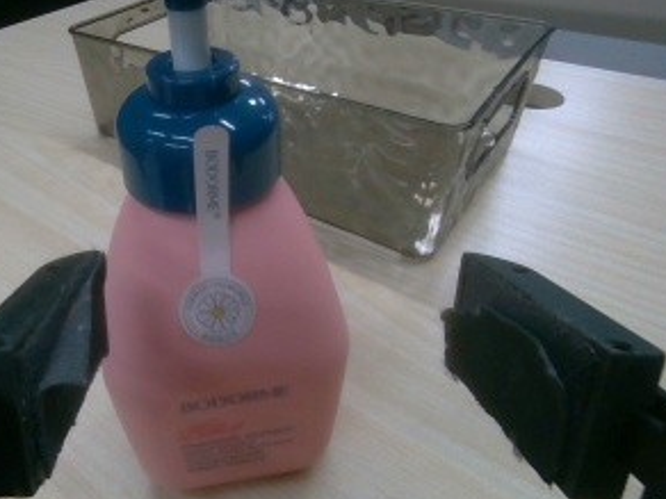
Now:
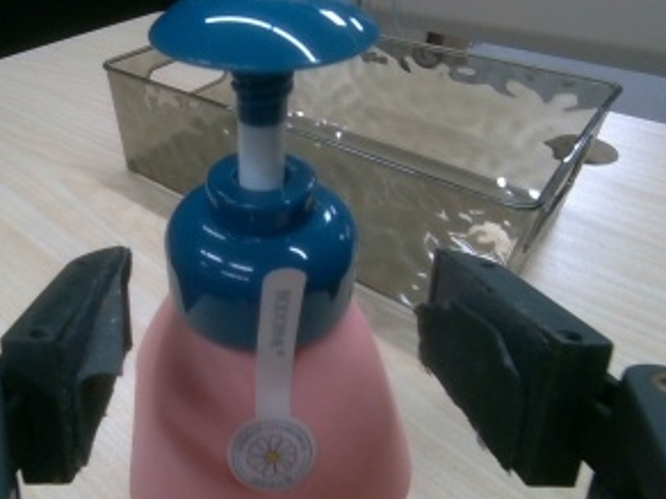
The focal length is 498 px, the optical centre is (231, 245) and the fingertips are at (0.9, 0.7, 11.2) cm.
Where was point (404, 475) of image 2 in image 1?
[344, 343]
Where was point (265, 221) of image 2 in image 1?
[198, 98]
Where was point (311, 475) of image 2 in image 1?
[253, 329]
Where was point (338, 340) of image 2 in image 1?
[269, 210]
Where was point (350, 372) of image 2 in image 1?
[282, 240]
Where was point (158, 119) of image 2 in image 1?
[125, 81]
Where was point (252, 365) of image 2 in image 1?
[193, 228]
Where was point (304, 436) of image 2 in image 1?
[244, 293]
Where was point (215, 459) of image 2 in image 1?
[169, 321]
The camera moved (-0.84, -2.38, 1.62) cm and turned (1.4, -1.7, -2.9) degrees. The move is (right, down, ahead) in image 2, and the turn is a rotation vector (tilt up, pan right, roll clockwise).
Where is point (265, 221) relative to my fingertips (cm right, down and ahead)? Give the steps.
Match in image 1: (198, 98)
Lens distortion: small
Without the rotation = (198, 98) rotated by (-1.4, 1.7, 2.9) degrees = (220, 110)
Shift in y = 110 − 221 = -111 px
Pixels from centre = 110 − 245 = -135 px
Depth = (focal length × move down − pixels from centre × move ahead) / shift = (498 × (-2.38) − (-135) × 1.62) / (-111) = (-1185.24 − (-218.7)) / (-111) = -966.54 / (-111) = 8.7 cm
Right of the camera = (x − centre x) × depth / focal length = (265 − 231) × 8.7 / 498 = 0.6 cm
Down from the camera = (y − centre y) × depth / focal length = (221 − 245) × 8.7 / 498 = -0.4 cm
Offset = (right, down, depth) − fingertips = (0.6, -0.4, 8.7) − (0.9, 0.7, 11.2) = (-0.3, -1.1, -2.5) cm
Is that point where the fingertips would close? maybe
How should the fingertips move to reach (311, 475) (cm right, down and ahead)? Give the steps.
Match in image 1: (253, 329)
Lens distortion: small
Without the rotation = (253, 329) rotated by (-1.4, 1.7, 2.9) degrees = (263, 343)
Shift in y = 343 − 475 = -132 px
Pixels from centre = 343 − 245 = 98 px
Depth = (focal length × move down − pixels from centre × move ahead) / shift = (498 × (-2.38) − 98 × 1.62) / (-132) = (-1185.24 − 158.76) / (-132) = -1344 / (-132) = 10.2 cm
Right of the camera = (x − centre x) × depth / focal length = (311 − 231) × 10.2 / 498 = 1.6 cm
Down from the camera = (y − centre y) × depth / focal length = (475 − 245) × 10.2 / 498 = 4.7 cm
Offset = (right, down, depth) − fingertips = (1.6, 4.7, 10.2) − (0.9, 0.7, 11.2) = (0.7, 4.0, -1.0) cm
Is that point where the fingertips would close? no
